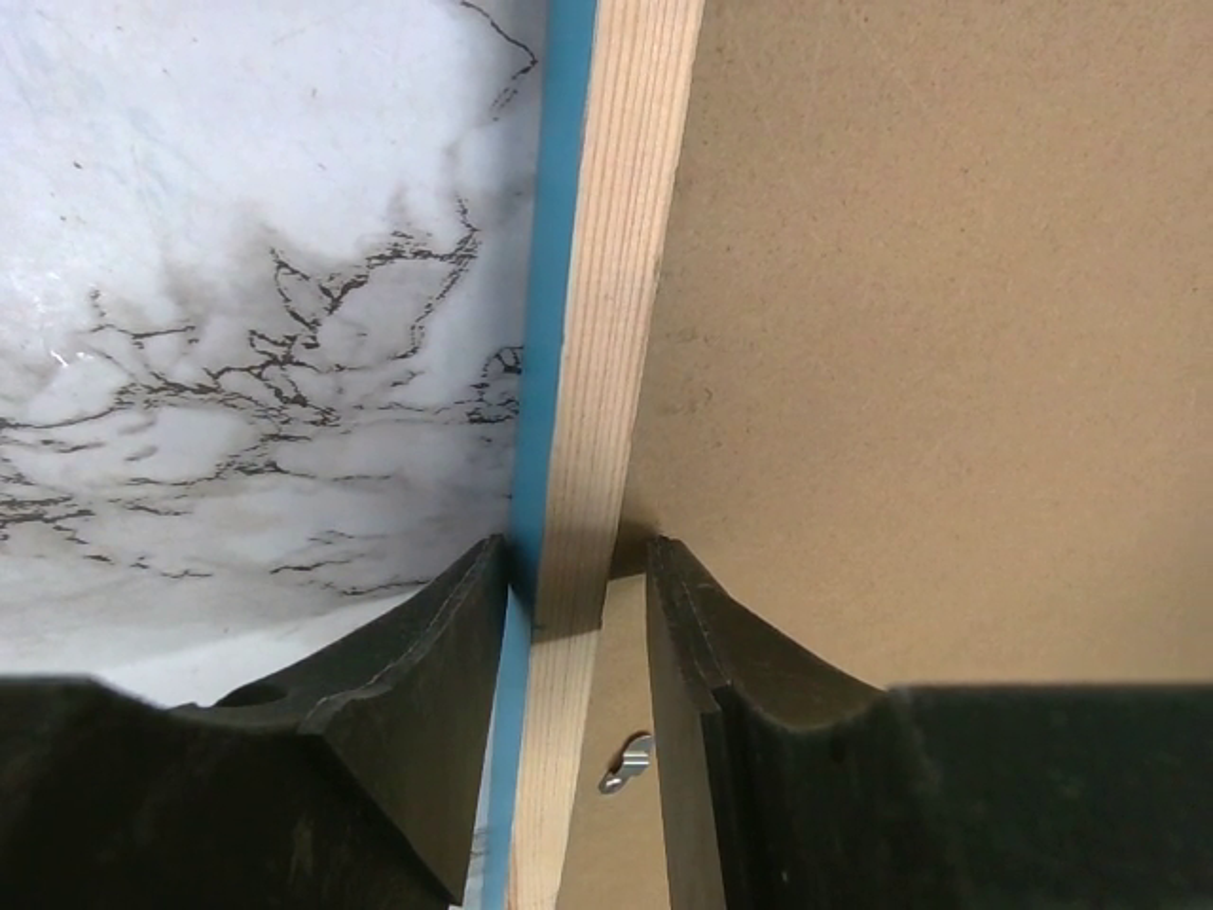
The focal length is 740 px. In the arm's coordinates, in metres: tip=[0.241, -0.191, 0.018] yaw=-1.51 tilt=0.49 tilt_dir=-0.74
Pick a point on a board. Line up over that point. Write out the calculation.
Board: at (948, 285)
Where the gripper would land: (579, 557)
Gap right in the picture: about 0.085 m
Gap up in the picture: about 0.045 m
Picture right, in the arm's axes = (cos(yaw), sin(yaw)) = (cos(-1.51), sin(-1.51)) = (0.061, -0.998)
Picture up, in the arm's axes = (-sin(yaw), cos(yaw)) = (0.998, 0.061)
Move = gap right * picture right + gap up * picture up = 0.085 * (0.061, -0.998) + 0.045 * (0.998, 0.061) = (0.050, -0.082) m
Target = tip + move = (0.241, -0.191) + (0.050, -0.082) = (0.291, -0.273) m
Distance to move = sqrt(0.050^2 + (-0.082)^2) = 0.096 m
Already lined up (within 0.02 m)? 0.096 >= 0.02, so no
